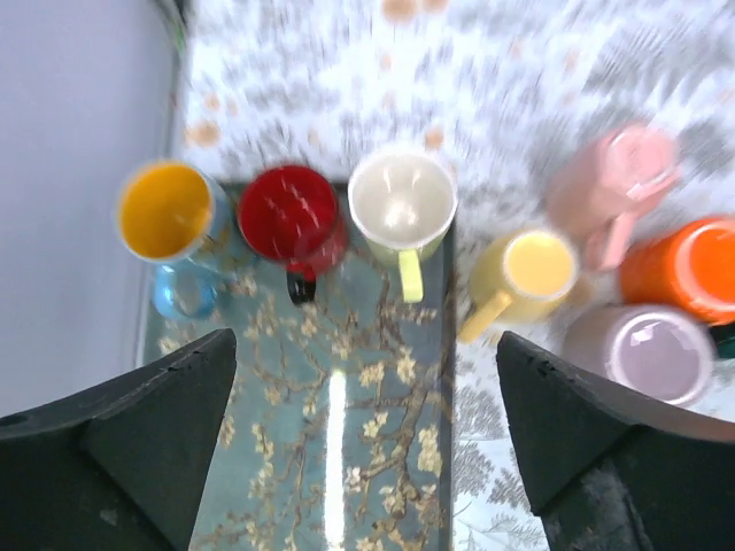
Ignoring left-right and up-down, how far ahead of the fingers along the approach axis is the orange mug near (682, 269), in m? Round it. 0.15
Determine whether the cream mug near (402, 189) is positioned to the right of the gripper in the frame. yes
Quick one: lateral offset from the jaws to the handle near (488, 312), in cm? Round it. right by 10
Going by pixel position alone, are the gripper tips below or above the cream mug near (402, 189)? below
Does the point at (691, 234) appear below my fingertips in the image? no
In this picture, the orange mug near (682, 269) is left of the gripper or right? right
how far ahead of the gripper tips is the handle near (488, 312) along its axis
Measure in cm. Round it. 13
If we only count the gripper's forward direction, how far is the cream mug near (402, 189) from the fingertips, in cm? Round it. 22
